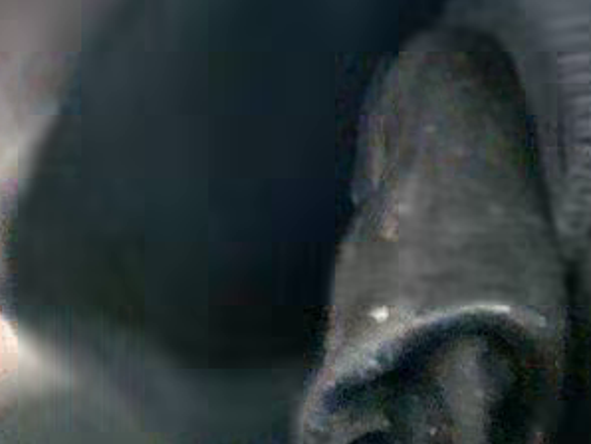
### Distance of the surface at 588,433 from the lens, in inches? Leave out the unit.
2.3

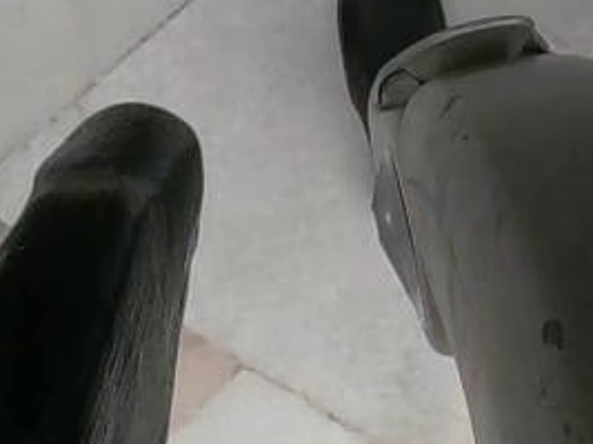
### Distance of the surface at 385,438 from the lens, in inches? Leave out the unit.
26.3

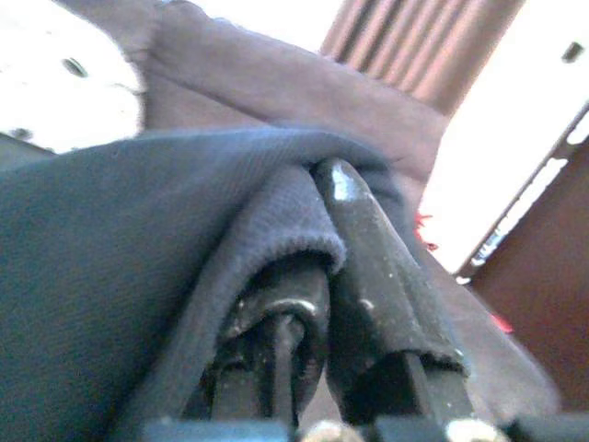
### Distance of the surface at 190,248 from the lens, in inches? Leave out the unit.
2.4

